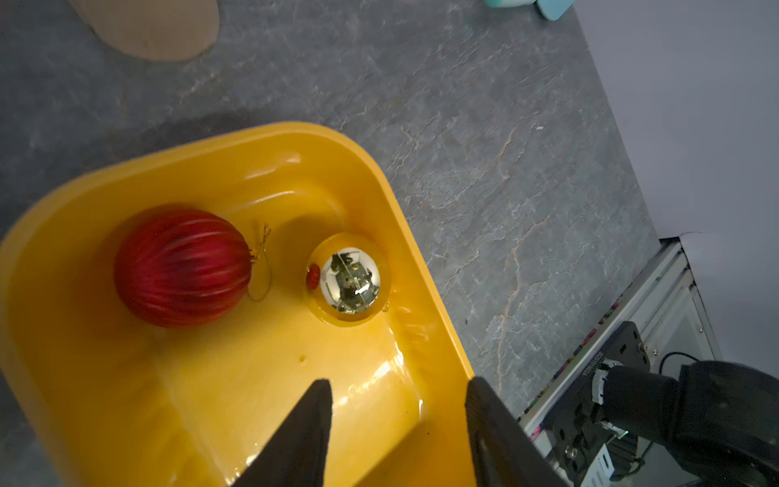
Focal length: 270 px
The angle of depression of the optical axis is 64 degrees.
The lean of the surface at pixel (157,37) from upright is 89 degrees.
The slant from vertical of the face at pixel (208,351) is 88 degrees.
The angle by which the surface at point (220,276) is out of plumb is 66 degrees.
